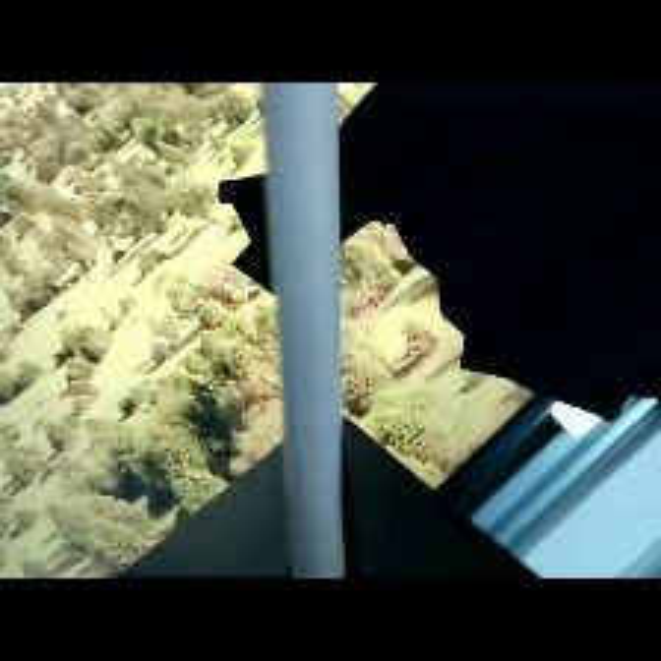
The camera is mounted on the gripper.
Depth reading at point column 447, row 441 (cm)?
=> About 44.6 centimetres
What's the camera's distance to point column 399, row 450 (cm)?
=> About 44.3 centimetres
Which of these is closer to the viewer: point column 644, row 399 or point column 69, row 181?
=> Point column 69, row 181
Tell me the distance from the viewpoint to point column 653, row 420. [cm]
=> About 45.5 centimetres
How far does the camera sit from point column 573, row 455 (cm)?
=> About 45.7 centimetres
Find the distance between point column 69, row 337 and the camera. [cm]
=> About 40.8 centimetres
